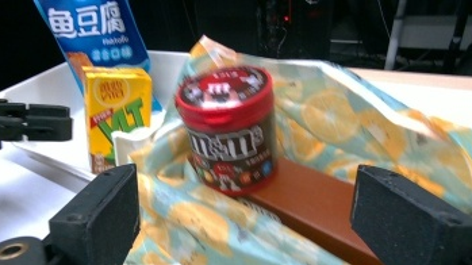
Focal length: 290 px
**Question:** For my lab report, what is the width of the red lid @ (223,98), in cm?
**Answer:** around 6.1 centimeters

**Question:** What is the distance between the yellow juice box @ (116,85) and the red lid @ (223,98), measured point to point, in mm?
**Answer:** around 163 millimeters

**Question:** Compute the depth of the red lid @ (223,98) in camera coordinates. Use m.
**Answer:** around 0.177 meters

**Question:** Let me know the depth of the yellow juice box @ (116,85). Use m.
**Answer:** around 0.295 meters

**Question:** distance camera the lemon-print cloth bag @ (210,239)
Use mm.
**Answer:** around 167 millimeters

